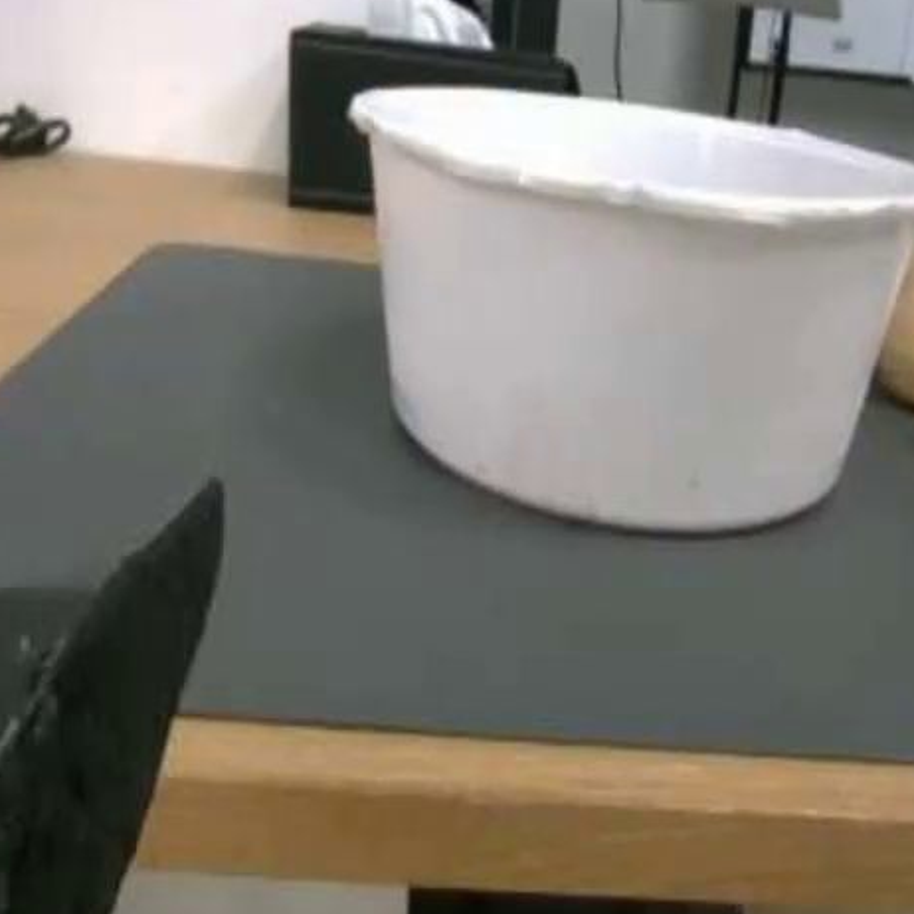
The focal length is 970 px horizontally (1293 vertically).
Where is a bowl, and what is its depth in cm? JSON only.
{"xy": [636, 341], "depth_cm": 31.1}
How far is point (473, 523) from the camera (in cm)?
34.4
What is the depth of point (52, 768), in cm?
8.9
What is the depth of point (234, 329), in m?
0.475
